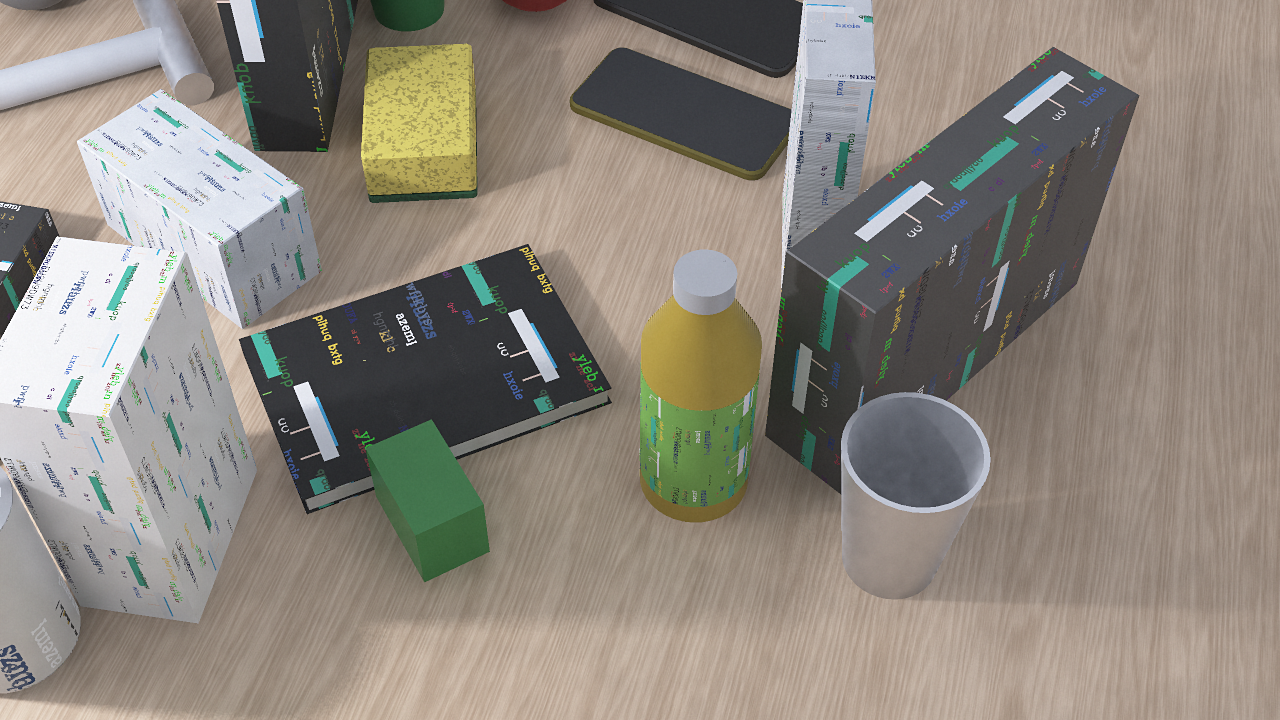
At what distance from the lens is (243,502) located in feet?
2.767

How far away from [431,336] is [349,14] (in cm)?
30.7

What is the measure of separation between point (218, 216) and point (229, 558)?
7.77 inches

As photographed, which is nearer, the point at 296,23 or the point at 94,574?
the point at 94,574

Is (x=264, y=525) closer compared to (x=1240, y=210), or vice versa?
(x=264, y=525)

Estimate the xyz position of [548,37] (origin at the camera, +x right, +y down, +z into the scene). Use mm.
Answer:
(-65, -228, 1097)

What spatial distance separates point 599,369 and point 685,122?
0.729ft

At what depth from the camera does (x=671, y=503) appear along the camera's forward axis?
831mm

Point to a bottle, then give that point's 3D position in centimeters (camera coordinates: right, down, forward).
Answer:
(698,393), at (2.8, 1.6, 75.2)

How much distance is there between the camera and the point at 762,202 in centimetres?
99.4

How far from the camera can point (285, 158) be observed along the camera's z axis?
1.018 m

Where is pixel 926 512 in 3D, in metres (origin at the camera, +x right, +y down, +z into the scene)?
(0.134, 0.072, 0.728)

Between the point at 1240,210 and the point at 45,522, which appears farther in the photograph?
the point at 1240,210

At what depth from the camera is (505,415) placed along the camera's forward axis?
0.867 metres

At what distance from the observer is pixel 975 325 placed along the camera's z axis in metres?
0.853

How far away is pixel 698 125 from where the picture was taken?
102.8 cm

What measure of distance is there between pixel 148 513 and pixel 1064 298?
54.6 centimetres

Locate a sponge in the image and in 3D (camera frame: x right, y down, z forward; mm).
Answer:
(419, 123), at (-139, -149, 980)

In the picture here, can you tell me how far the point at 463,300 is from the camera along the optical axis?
0.921 meters
